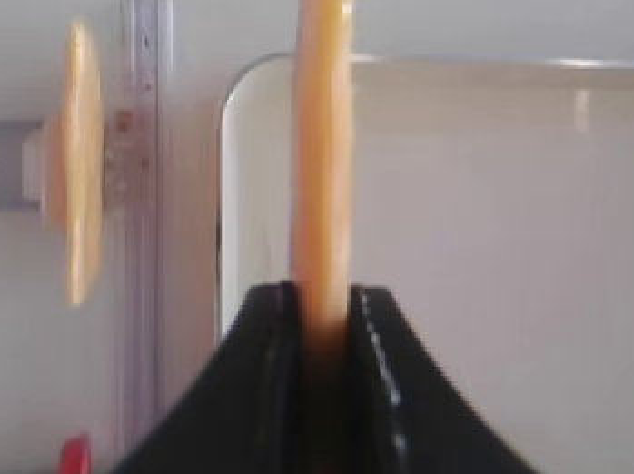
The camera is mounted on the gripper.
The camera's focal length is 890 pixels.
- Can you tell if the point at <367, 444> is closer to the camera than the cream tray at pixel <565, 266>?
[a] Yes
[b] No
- a
